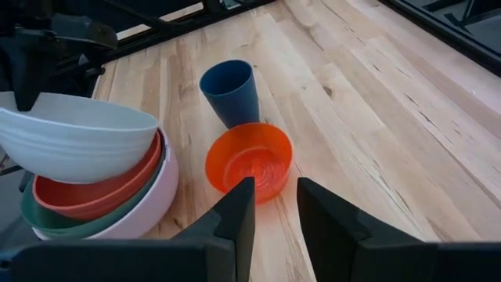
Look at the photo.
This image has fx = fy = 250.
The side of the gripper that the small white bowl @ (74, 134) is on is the left.
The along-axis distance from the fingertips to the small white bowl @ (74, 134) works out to 11.5 cm.
